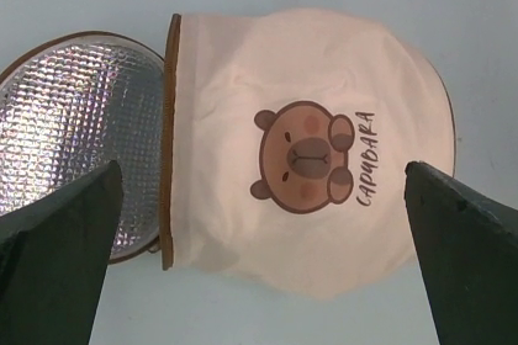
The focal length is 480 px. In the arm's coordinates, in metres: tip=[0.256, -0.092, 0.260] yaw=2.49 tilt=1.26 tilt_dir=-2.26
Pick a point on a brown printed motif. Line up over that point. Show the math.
Brown printed motif: pixel (306, 141)
Going straight down, the gripper lands at: (233, 235)
Gap right in the picture ≈ 0.038 m
Gap up in the picture ≈ 0.049 m
Picture right, in the arm's axes = (cos(yaw), sin(yaw)) = (cos(2.49), sin(2.49)) = (-0.795, 0.606)
Picture up, in the arm's axes = (-sin(yaw), cos(yaw)) = (-0.606, -0.795)
Move = gap right × picture right + gap up × picture up = 0.038 × (-0.795, 0.606) + 0.049 × (-0.606, -0.795) = (-0.060, -0.016) m
Target = tip + move = (0.256, -0.092) + (-0.060, -0.016) = (0.196, -0.108) m
Length of the move = √((-0.060)² + (-0.016)²) = 0.062 m
Already lined up (within 0.02 m)? 0.062 ≥ 0.02, so no
